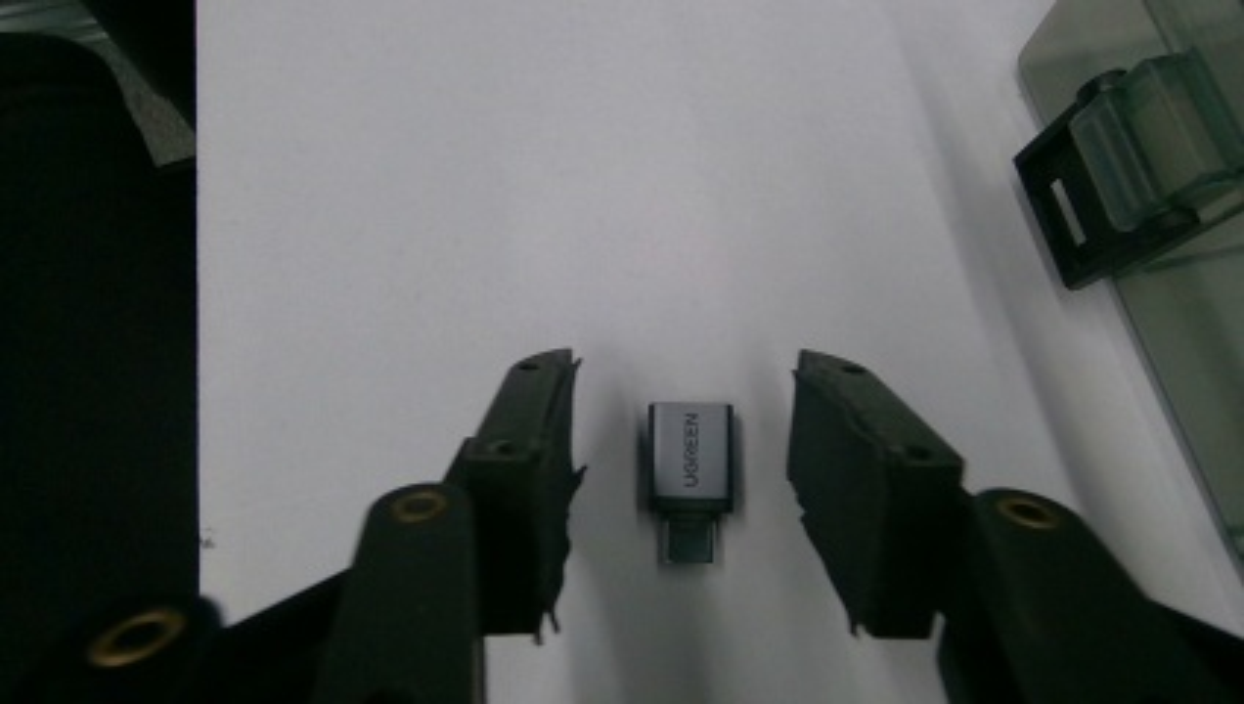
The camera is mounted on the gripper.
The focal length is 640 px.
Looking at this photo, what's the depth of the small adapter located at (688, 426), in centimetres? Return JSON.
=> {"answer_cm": 10.8}
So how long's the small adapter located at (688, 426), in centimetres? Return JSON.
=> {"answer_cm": 2.6}
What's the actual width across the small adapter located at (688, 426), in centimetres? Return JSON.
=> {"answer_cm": 1.4}
